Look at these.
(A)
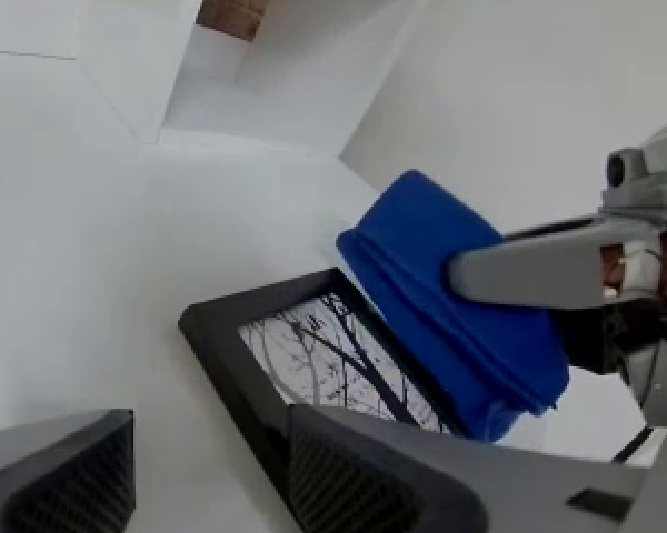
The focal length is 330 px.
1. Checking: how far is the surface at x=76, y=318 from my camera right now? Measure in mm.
~103 millimetres
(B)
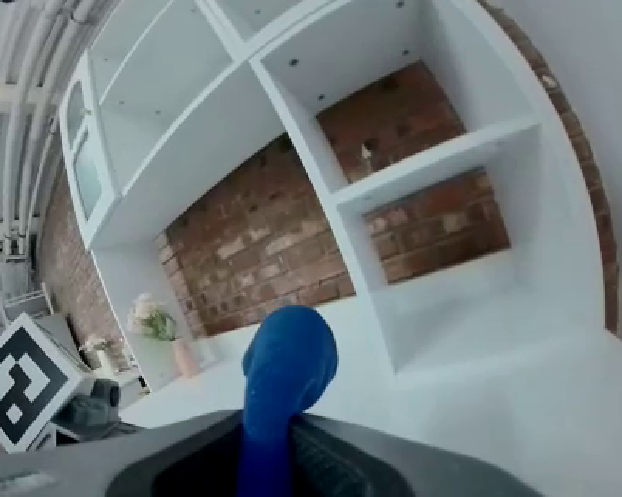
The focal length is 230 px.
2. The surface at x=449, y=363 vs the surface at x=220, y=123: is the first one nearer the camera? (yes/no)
Yes
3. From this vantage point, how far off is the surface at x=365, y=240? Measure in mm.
~409 millimetres
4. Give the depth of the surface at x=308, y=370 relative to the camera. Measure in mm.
~100 millimetres
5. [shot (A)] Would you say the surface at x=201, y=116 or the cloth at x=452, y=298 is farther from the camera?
The surface at x=201, y=116
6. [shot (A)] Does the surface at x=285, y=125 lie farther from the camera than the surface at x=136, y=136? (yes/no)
Yes
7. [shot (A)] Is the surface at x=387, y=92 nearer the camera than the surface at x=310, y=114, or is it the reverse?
The surface at x=310, y=114
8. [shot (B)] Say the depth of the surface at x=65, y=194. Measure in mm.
~1233 millimetres
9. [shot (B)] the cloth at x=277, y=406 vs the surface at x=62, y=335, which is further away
The surface at x=62, y=335
